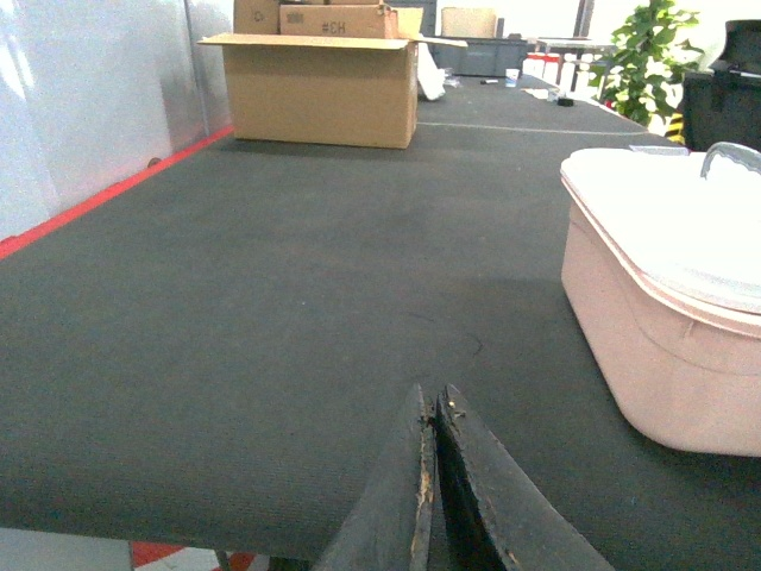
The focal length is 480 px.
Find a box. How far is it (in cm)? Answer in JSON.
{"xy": [373, 20], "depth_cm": 109.3}
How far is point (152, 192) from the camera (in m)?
0.891
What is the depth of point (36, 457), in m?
0.370
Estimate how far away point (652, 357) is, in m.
0.346
